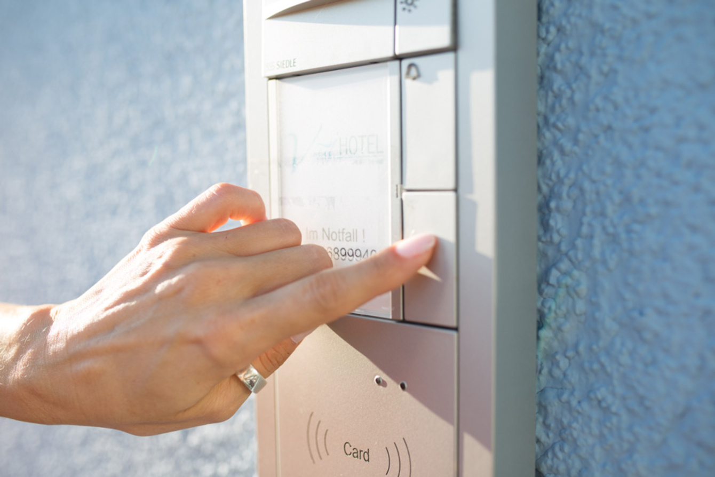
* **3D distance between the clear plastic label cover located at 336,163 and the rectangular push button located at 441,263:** 0.06 meters.
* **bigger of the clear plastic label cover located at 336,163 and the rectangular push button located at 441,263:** The clear plastic label cover.
